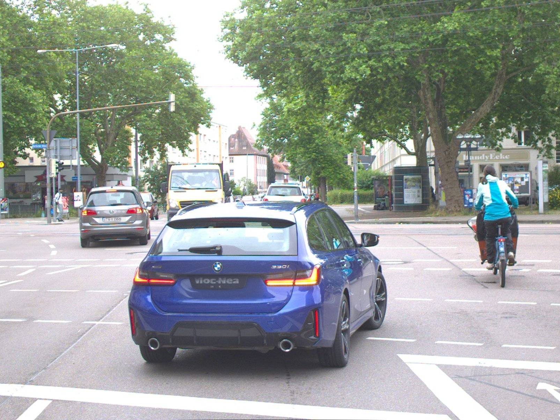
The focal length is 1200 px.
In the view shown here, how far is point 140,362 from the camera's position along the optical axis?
9.81 m

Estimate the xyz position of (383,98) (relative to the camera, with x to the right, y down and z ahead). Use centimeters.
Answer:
(649, -695, 7542)

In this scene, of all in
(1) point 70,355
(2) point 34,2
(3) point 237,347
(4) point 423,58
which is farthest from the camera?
(2) point 34,2

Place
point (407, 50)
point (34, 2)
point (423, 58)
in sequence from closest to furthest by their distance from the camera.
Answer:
1. point (407, 50)
2. point (423, 58)
3. point (34, 2)

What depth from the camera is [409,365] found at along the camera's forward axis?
10681 millimetres

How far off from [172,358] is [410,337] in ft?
11.2

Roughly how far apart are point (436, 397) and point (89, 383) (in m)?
2.76

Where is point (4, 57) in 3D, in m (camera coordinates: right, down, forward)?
(-16.42, -8.99, 71.30)

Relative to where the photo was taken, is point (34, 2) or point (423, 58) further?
point (34, 2)

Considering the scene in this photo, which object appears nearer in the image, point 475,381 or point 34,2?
point 475,381

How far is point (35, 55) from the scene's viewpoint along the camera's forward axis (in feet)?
253

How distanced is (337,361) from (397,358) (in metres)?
1.53

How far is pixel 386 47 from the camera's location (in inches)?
2067

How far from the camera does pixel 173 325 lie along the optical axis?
9768 millimetres

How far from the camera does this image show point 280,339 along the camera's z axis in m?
9.40

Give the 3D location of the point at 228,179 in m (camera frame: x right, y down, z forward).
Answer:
(-1.86, -1.10, 43.36)

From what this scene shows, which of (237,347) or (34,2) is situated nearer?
(237,347)

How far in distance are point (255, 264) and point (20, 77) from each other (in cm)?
6597

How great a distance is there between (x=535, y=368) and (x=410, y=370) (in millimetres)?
1129

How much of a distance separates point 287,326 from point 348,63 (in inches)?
1819

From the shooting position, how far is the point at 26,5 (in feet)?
258

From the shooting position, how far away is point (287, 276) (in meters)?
9.45

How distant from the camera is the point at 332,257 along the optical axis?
381 inches
